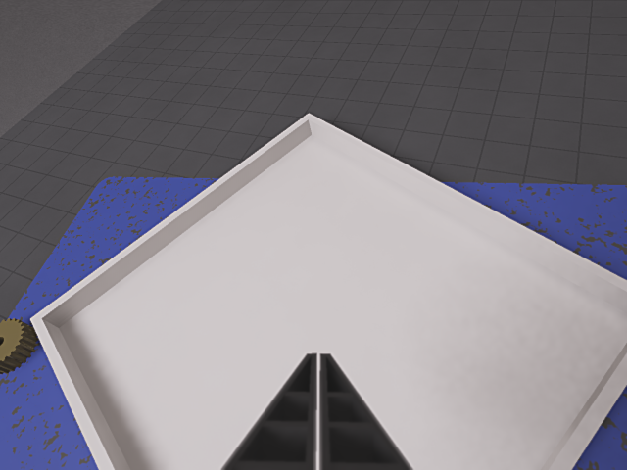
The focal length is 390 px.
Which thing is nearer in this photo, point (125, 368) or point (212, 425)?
point (212, 425)

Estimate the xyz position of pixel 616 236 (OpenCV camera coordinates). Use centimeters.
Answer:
(17.2, 0.1, 22.3)

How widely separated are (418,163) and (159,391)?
0.22m

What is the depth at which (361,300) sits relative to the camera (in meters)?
0.23

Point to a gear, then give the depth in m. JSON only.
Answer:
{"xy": [16, 344], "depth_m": 0.239}

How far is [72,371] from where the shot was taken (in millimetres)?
220

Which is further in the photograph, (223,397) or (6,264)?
(6,264)

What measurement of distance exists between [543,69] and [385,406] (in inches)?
11.74

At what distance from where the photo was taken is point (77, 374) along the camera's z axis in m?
0.22

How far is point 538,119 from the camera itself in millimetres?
289

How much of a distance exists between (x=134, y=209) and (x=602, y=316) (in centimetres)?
31.3

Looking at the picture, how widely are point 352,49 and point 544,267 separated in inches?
11.13

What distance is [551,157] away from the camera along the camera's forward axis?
10.50 inches

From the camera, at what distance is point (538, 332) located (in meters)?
0.20

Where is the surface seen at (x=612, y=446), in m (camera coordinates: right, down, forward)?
(0.127, 0.090, 0.167)

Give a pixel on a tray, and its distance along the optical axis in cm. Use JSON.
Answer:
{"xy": [357, 286], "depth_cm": 23.1}

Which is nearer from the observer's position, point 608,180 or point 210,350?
point 210,350

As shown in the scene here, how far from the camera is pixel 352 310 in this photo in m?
0.22

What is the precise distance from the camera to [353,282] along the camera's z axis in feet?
0.76
